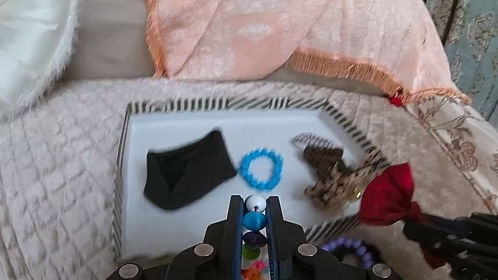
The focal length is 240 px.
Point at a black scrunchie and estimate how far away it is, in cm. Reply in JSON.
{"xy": [180, 175], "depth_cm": 20.9}
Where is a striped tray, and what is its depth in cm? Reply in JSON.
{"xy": [145, 230], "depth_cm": 20.2}
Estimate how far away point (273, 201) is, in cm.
11.0
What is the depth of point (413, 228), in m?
0.168
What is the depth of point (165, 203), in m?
0.215
